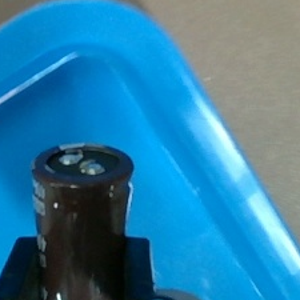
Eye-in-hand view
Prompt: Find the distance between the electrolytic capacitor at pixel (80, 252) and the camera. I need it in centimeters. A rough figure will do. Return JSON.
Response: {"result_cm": 14}

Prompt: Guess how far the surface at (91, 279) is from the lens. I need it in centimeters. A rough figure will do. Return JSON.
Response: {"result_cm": 15}

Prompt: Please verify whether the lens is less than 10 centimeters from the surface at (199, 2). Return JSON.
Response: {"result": false}

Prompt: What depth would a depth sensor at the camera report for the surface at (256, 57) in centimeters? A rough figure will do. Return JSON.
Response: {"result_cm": 20}

